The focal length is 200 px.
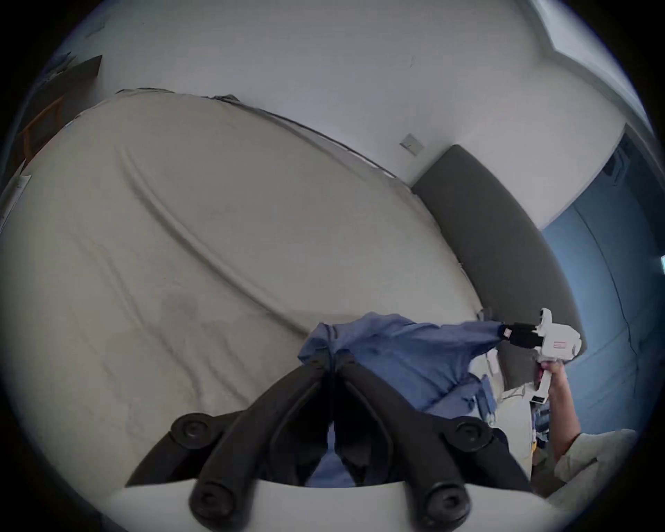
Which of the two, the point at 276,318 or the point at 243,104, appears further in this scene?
the point at 243,104

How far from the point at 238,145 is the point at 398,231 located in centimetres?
61.7

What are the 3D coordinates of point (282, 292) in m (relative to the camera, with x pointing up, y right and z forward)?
(-0.042, -0.082, 0.313)

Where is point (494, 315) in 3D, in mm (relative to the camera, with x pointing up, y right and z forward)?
(-244, 820, 761)

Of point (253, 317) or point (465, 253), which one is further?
point (465, 253)

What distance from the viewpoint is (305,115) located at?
82.4 centimetres

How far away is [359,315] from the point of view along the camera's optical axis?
380 millimetres

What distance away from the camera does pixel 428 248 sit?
809 millimetres

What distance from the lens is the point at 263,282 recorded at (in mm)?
304

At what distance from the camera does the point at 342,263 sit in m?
0.434

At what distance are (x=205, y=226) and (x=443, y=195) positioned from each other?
1.317m

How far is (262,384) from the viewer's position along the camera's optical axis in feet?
0.719

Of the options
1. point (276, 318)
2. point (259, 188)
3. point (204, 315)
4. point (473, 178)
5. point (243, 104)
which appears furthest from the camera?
point (473, 178)

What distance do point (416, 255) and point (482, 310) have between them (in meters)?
0.475

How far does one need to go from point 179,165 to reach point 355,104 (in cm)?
92.1

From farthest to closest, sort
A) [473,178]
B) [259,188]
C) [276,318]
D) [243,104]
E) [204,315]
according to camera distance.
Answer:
1. [473,178]
2. [243,104]
3. [259,188]
4. [276,318]
5. [204,315]

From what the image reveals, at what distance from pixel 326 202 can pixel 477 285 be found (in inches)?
35.67

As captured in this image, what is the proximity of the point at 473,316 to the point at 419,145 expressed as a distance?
1086 millimetres

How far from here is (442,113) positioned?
0.846 meters

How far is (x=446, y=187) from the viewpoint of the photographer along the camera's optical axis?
1.094 metres

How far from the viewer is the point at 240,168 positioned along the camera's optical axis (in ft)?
1.371

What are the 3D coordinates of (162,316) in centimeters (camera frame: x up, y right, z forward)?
(-6.4, -22.0, 18.8)

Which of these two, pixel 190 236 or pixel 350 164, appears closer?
pixel 190 236
